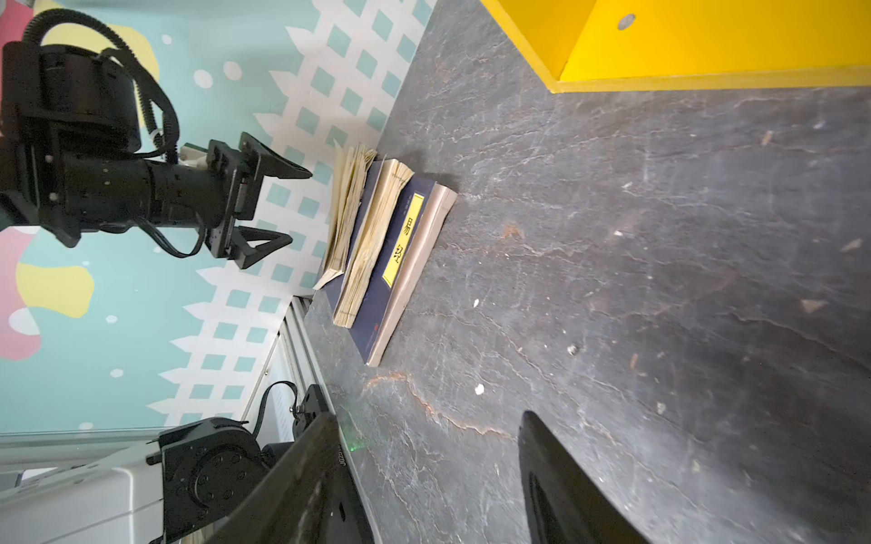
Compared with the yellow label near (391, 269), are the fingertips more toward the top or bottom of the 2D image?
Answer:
bottom
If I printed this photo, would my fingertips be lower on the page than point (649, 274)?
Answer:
yes
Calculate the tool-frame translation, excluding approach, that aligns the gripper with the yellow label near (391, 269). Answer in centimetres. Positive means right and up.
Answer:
[-3.5, -6.4]
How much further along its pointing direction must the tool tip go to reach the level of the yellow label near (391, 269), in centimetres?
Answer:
22.2
